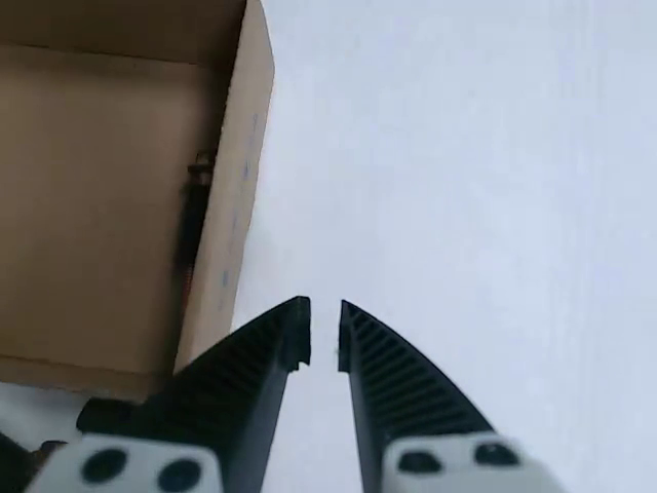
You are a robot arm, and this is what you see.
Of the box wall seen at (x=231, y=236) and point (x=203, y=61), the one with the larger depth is point (x=203, y=61).
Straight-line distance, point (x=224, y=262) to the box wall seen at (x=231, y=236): 1.1 cm.
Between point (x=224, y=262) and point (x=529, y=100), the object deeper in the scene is point (x=529, y=100).
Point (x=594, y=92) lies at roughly 21.1 cm from the camera.
